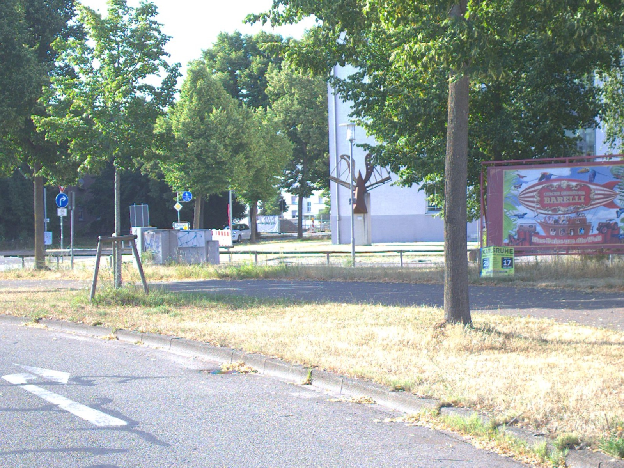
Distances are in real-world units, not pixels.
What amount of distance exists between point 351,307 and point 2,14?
1284 cm

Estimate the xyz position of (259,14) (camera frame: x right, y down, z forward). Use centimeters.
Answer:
(-68, -282, 1729)

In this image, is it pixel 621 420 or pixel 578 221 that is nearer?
pixel 621 420

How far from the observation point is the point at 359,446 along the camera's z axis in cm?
926

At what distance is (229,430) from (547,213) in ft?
57.9

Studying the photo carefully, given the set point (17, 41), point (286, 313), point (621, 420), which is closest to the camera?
point (621, 420)

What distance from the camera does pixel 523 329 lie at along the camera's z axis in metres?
17.5

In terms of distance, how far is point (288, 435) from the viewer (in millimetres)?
9719

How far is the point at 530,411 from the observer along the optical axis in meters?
9.72

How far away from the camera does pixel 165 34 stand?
23.8 metres

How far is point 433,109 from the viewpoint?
90.8ft

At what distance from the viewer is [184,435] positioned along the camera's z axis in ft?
31.8

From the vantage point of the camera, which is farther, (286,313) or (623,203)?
(623,203)

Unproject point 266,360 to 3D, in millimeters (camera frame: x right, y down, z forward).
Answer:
(-484, 1345, 14270)

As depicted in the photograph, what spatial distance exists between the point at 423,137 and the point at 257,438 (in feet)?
60.3

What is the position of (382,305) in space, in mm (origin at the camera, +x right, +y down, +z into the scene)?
(1211, 1227, 23039)

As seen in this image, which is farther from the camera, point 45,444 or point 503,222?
point 503,222

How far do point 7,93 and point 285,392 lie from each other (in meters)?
19.1

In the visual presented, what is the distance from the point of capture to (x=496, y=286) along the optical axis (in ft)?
83.3

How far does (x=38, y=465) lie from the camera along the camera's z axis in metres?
8.68

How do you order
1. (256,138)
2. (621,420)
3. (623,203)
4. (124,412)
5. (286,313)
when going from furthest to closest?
(256,138), (623,203), (286,313), (124,412), (621,420)

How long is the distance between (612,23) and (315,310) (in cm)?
983

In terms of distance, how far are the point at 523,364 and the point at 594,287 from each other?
11129 millimetres
